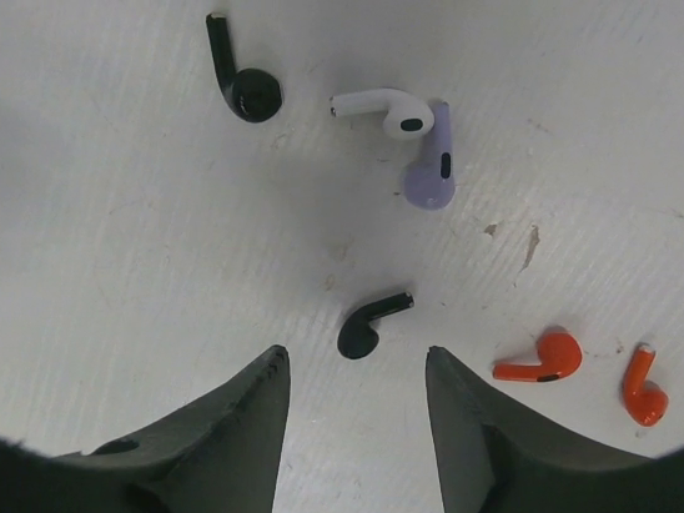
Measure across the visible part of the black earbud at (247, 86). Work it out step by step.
Actual size: about 2.8 cm
Endpoints: (209, 40), (271, 115)
Size in the image = sqrt((271 - 209)^2 + (115 - 40)^2) = 97 px
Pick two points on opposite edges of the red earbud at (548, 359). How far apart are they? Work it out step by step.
Actual size: about 2.6 cm
Endpoints: (517, 380), (577, 342)
Size in the image = sqrt((577 - 517)^2 + (380 - 342)^2) = 71 px
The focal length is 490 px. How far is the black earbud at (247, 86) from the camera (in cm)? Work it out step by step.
Distance = focal length * actual size / size in the image = 490 * 2.8 / 97 = 14.1 cm
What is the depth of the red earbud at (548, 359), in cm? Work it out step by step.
Distance = focal length * actual size / size in the image = 490 * 2.6 / 71 = 17.9 cm
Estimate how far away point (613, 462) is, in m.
0.07
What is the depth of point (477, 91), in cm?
15.3
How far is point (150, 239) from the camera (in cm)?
17.2
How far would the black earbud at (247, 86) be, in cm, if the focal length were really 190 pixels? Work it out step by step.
Distance = focal length * actual size / size in the image = 190 * 2.8 / 97 = 5.5 cm
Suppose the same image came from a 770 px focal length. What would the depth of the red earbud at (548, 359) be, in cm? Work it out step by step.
Distance = focal length * actual size / size in the image = 770 * 2.6 / 71 = 28.2 cm
